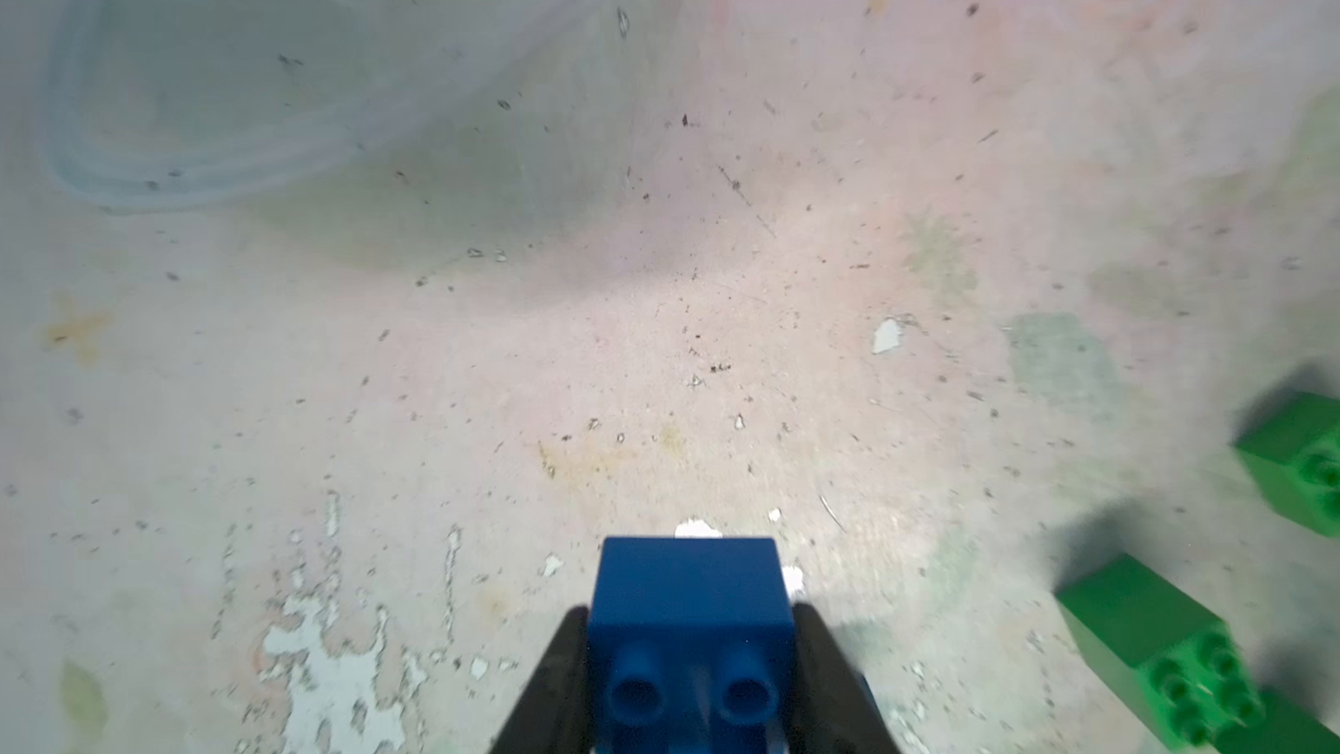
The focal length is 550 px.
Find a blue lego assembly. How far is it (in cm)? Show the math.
Pixel: (688, 625)
Edge pixels: (588, 647), (794, 647)
Size in pixels = 794 - 588 = 206 px
True size ~ 3.0 cm
Depth = focal length * true size / size in pixels = 550 * 3.0 / 206 = 8.0 cm
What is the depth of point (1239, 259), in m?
0.190
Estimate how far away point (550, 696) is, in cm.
7.2
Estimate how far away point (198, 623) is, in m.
0.204
